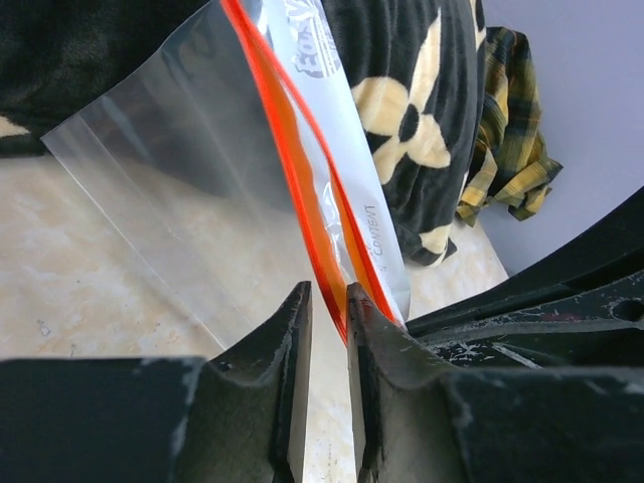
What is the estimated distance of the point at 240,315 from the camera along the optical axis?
12.87 inches

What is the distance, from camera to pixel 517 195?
60.6cm

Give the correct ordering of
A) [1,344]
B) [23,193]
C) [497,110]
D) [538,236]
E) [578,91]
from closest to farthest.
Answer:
[1,344] < [23,193] < [497,110] < [578,91] < [538,236]

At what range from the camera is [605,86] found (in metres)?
0.550

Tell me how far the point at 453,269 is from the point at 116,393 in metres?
0.570

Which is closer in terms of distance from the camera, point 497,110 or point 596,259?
point 596,259

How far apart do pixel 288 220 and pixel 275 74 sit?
0.877 ft

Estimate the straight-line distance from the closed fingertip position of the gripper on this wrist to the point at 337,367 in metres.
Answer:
0.247

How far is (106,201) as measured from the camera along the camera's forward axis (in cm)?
28.4

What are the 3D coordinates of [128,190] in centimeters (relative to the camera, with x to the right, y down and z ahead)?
(-15.1, -3.9, 29.6)

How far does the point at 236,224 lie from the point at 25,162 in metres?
0.156

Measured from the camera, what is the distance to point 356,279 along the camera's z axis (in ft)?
0.458

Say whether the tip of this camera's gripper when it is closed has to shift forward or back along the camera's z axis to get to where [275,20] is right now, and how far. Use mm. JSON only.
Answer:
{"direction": "back", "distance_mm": 20}

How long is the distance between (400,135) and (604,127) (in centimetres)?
42.8

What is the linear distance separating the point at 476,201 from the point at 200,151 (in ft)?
1.297

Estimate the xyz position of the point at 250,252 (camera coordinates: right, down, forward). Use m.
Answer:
(-0.069, 0.009, 0.351)

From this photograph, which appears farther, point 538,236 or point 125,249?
point 538,236

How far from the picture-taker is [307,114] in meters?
0.132

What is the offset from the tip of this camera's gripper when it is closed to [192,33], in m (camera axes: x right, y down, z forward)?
(-0.071, -0.128, 0.054)

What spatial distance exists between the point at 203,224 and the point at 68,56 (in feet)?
0.536

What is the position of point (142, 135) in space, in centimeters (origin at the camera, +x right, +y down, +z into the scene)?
(-11.9, -6.9, 25.1)

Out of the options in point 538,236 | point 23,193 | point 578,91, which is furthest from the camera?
point 538,236

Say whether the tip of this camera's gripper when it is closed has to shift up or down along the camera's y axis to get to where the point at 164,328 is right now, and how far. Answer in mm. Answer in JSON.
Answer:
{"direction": "down", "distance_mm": 43}

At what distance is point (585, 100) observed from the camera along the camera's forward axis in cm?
57.0

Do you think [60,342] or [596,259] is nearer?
[596,259]

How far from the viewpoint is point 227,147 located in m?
0.275

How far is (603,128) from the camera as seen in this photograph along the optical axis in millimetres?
570
